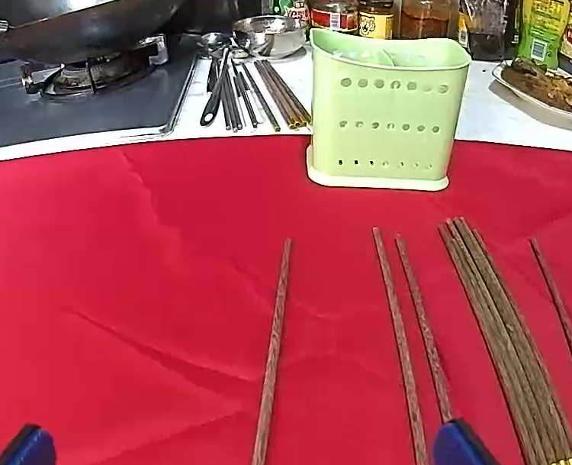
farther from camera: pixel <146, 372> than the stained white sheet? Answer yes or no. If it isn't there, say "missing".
missing

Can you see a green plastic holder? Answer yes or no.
yes

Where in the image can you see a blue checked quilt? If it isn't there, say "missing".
missing

